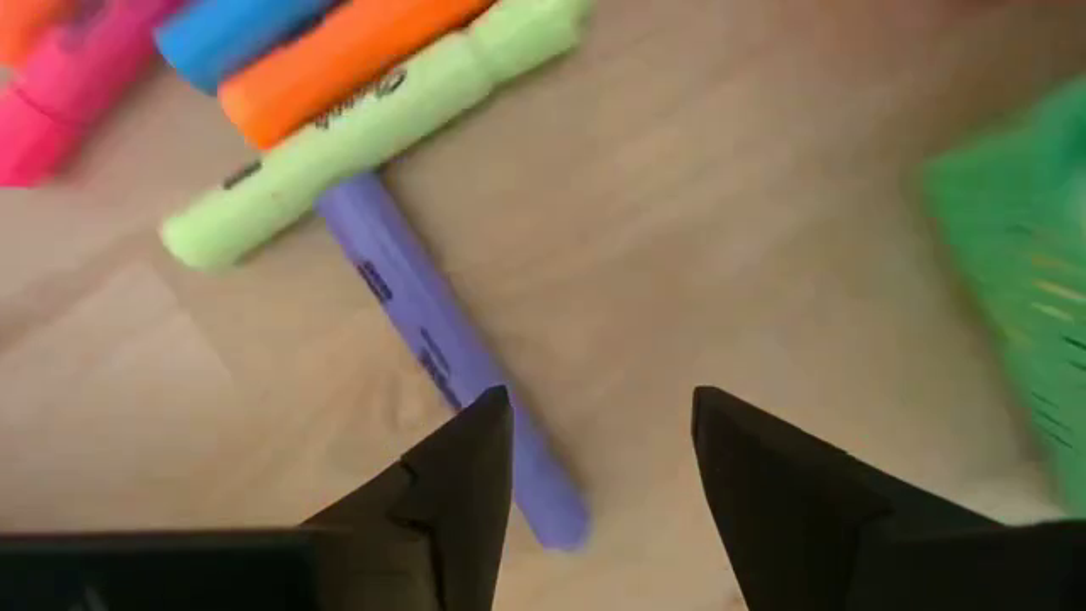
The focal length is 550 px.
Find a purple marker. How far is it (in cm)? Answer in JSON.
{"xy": [357, 206], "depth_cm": 13.8}
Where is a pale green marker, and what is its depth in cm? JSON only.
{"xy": [526, 31], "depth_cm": 13.2}
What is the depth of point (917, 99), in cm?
15.2
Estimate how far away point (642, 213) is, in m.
0.16
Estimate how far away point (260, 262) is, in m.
0.16
